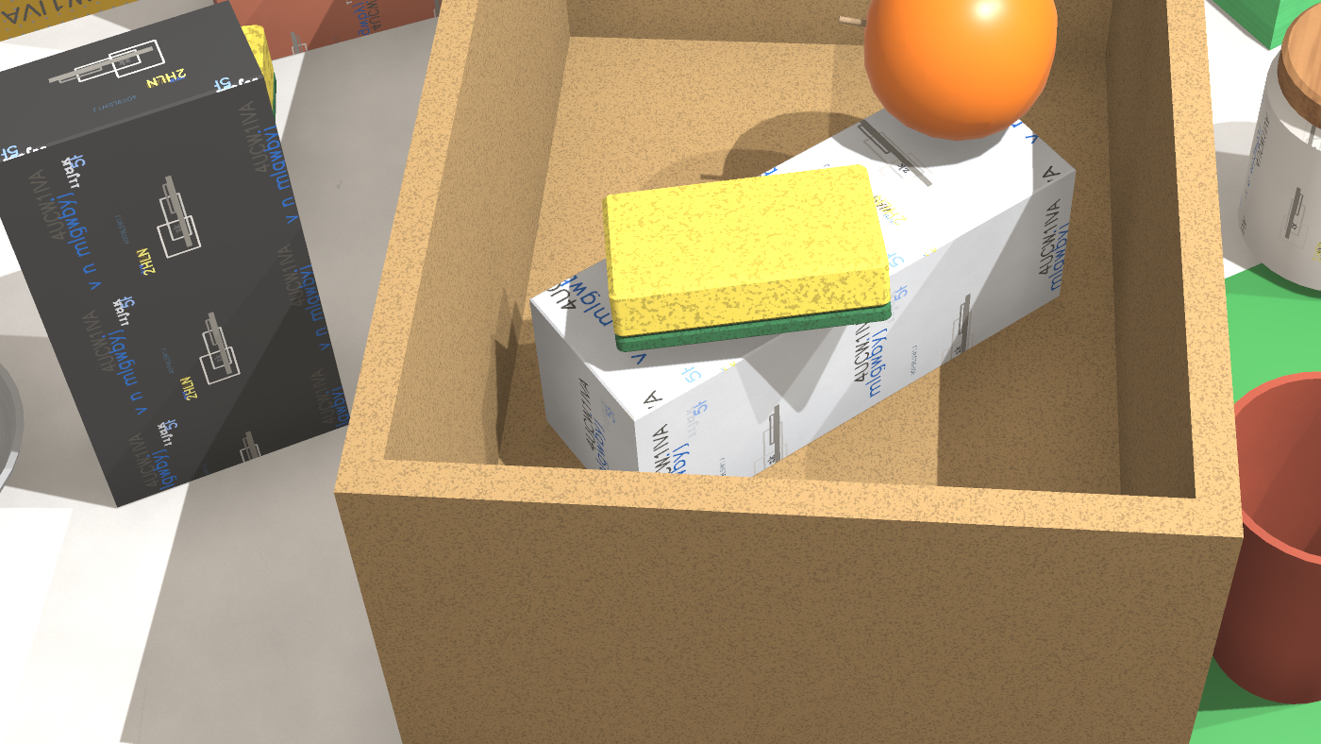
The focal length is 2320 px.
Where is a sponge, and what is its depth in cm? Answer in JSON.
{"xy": [744, 258], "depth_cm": 79.6}
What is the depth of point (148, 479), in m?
0.879
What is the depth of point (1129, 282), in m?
0.863
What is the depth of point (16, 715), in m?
0.830
